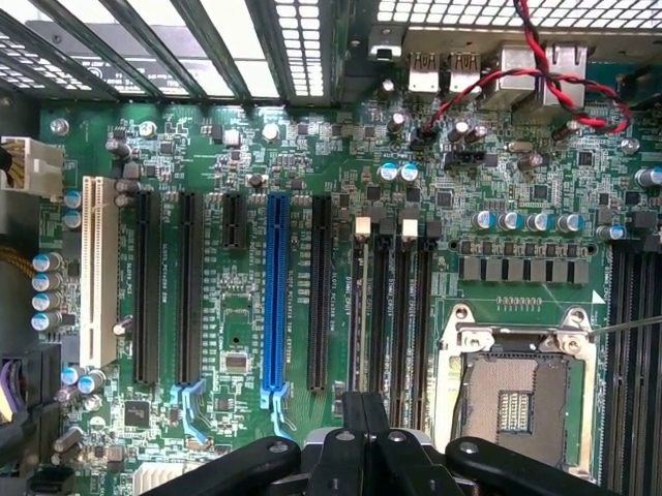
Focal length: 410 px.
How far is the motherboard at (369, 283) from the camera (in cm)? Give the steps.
Physical span ≈ 27.0 cm
Endpoints: (44, 294), (612, 275)
Span in pixels = √((612 - 44)² + (294 - 275)²) = 568 px
Distance = focal length × physical span / span in pixels = 410 × 27.0 / 568 = 19.5 cm
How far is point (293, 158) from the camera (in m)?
0.19
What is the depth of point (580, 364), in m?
0.20
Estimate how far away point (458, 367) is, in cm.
19.5
